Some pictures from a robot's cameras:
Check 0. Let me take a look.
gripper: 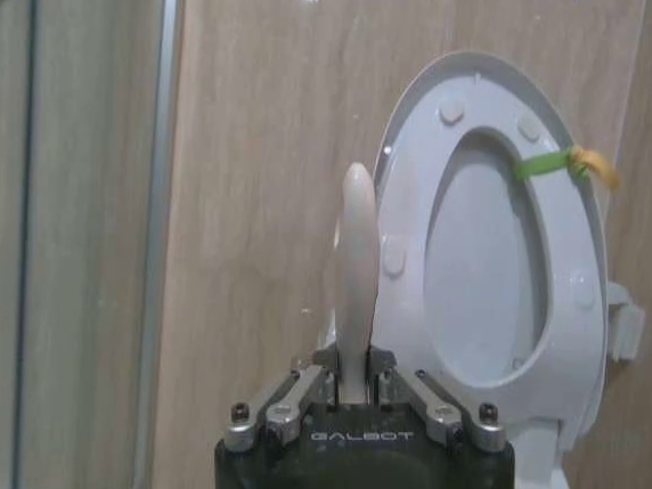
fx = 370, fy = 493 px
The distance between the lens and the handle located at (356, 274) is 18.5 centimetres.
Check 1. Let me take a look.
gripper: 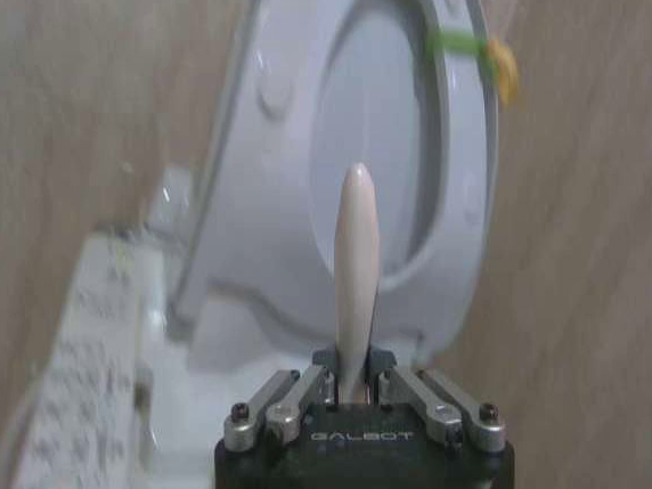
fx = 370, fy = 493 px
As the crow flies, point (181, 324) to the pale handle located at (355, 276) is 30.1 centimetres.
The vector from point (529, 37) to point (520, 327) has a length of 52.4 centimetres.
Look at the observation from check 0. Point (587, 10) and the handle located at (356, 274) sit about 103.5 centimetres from each other.
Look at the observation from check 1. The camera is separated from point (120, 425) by 29.1 centimetres.
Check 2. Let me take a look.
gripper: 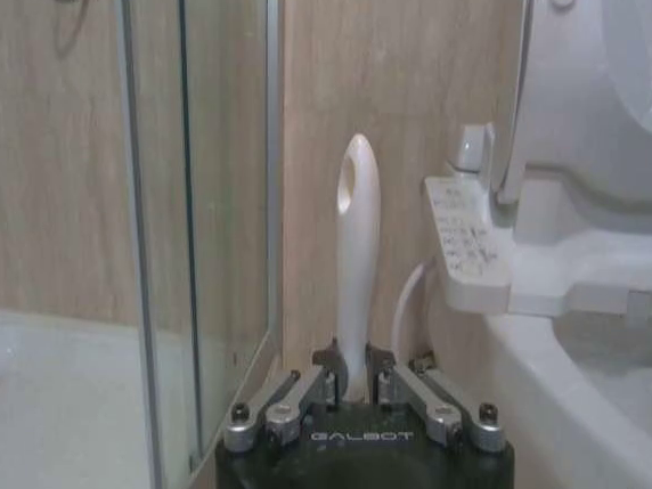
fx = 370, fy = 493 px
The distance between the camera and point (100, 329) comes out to 103.5 centimetres.
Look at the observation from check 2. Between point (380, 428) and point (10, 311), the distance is 129.9 centimetres.
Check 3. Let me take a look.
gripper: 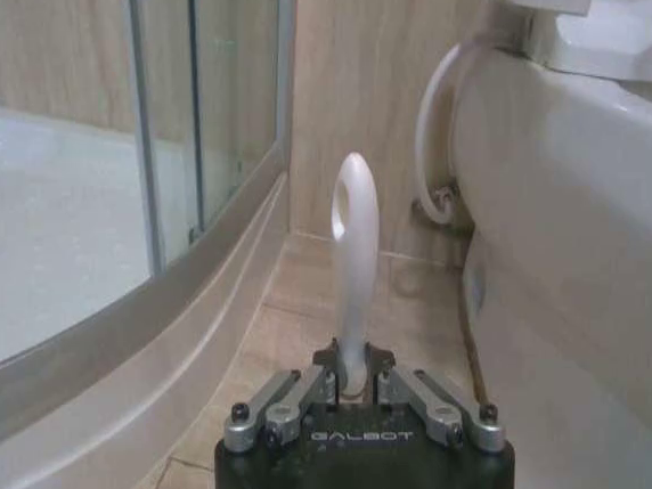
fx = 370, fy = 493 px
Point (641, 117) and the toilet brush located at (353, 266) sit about 26.4 centimetres from each other.
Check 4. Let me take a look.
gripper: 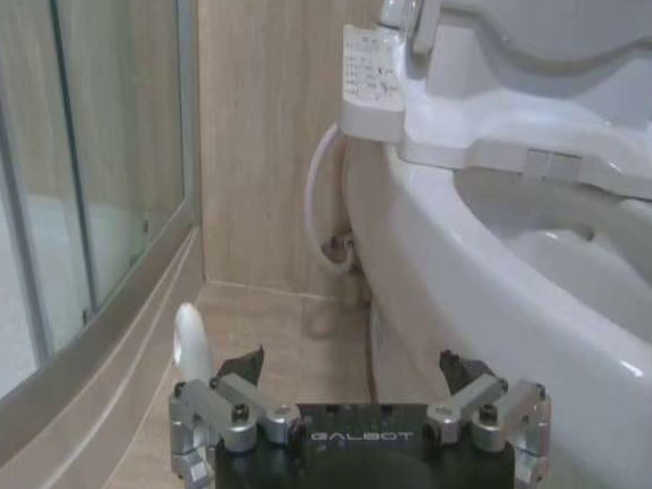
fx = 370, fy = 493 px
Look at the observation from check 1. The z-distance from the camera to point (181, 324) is 41.8 centimetres.
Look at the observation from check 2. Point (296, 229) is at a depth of 92.9 centimetres.
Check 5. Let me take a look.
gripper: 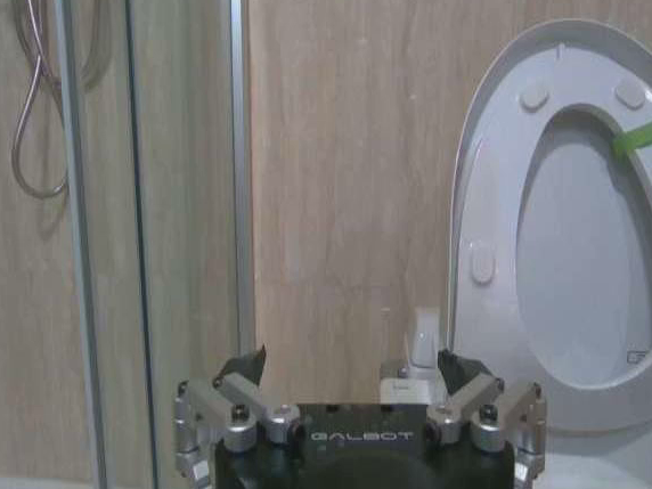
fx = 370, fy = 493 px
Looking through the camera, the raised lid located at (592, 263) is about 56.3 centimetres away.
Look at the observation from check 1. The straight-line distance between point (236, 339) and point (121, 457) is 17.4 centimetres.
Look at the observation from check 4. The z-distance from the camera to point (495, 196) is 52.2 centimetres.
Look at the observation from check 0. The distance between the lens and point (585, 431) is 56.6 centimetres.
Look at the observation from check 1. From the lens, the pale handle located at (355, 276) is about 17.9 centimetres away.
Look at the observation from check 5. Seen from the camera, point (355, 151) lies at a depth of 87.2 centimetres.
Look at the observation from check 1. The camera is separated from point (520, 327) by 77.0 centimetres.
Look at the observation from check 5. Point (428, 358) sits 71.2 centimetres from the camera.
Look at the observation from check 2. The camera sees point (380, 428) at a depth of 12.9 centimetres.
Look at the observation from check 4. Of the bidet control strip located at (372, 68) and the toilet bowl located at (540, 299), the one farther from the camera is the bidet control strip.
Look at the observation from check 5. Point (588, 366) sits 55.7 centimetres from the camera.
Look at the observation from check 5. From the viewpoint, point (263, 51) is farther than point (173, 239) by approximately 23.4 centimetres.
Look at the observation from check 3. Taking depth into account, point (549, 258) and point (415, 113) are 49.2 centimetres apart.
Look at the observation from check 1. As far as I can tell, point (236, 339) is 43.7 centimetres from the camera.
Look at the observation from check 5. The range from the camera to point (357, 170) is 87.7 centimetres.
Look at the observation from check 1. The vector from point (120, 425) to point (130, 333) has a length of 9.9 centimetres.
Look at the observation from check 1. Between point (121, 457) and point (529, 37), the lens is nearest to point (121, 457).
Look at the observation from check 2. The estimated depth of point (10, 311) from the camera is 106.2 centimetres.
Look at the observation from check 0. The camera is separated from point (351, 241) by 18.2 centimetres.
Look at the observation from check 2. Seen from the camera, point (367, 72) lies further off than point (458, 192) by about 26.5 centimetres.
